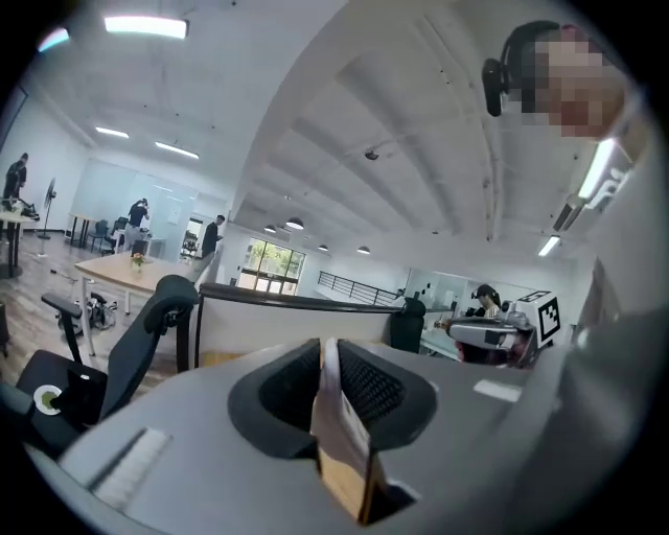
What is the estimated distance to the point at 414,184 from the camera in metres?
3.492

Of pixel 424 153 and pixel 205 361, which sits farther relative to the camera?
pixel 424 153

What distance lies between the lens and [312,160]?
3.604m

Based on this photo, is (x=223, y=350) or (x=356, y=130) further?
(x=356, y=130)

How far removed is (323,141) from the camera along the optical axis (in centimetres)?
285.5

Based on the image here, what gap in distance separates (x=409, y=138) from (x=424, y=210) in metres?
2.956

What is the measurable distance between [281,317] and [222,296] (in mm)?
282

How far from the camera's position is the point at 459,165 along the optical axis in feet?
7.404

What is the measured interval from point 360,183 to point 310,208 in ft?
8.753

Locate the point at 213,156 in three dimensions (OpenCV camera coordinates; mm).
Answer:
(-3578, -3304, 3510)

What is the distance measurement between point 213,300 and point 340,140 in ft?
11.821

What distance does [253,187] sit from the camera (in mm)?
5435

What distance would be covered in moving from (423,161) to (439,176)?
56.3cm

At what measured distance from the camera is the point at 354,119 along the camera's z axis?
7.088 feet

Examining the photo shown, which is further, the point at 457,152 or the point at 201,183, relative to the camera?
the point at 201,183

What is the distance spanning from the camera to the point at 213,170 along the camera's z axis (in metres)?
3.680

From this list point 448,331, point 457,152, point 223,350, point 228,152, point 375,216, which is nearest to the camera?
point 448,331

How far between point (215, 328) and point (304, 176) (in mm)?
4888

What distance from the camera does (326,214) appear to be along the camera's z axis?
668.1 centimetres

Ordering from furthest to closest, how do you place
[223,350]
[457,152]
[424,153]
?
[424,153] > [457,152] > [223,350]

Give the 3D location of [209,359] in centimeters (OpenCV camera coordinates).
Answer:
(-47.8, 37.0, 46.6)

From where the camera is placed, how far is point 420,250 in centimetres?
607.8

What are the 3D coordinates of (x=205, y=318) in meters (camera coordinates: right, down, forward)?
(-0.501, 0.209, 0.506)
